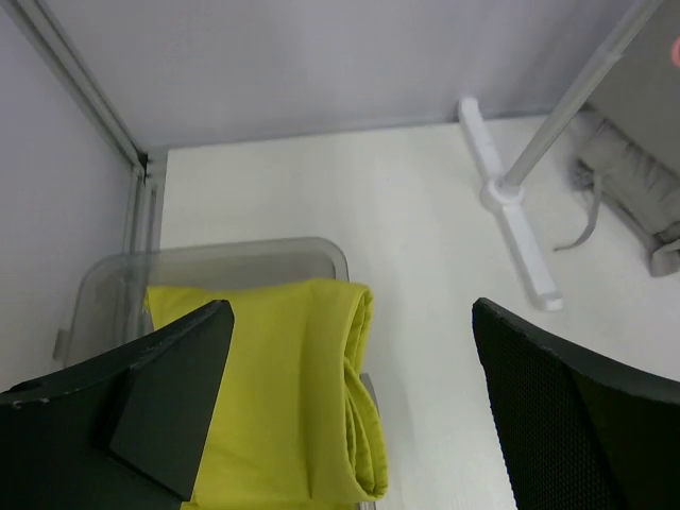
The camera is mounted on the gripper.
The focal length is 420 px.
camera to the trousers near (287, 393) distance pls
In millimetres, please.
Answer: 441mm.
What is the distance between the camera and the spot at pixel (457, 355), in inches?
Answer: 20.6in.
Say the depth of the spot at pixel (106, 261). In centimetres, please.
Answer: 48.7cm.
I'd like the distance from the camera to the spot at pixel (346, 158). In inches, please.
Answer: 26.2in.
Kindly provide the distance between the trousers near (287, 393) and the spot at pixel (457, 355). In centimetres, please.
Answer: 22.1cm.
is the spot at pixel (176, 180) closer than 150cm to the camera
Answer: Yes.
